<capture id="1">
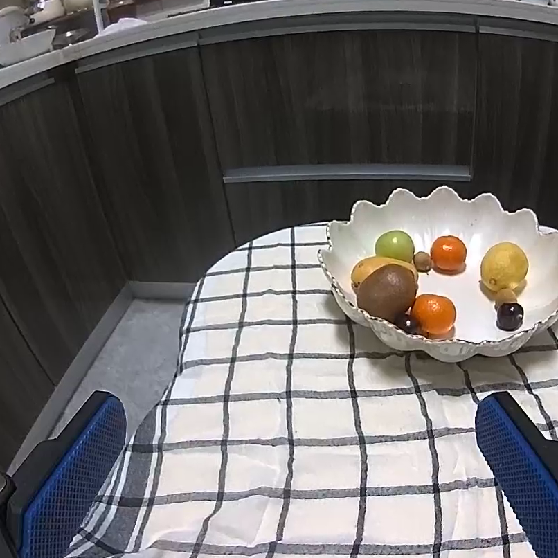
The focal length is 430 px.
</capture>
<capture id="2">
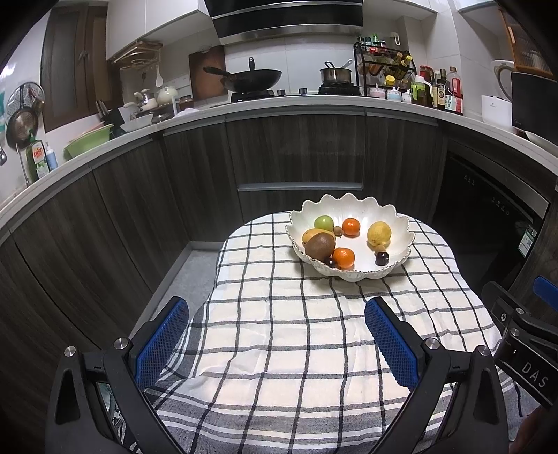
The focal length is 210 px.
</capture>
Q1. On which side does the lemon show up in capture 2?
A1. Right

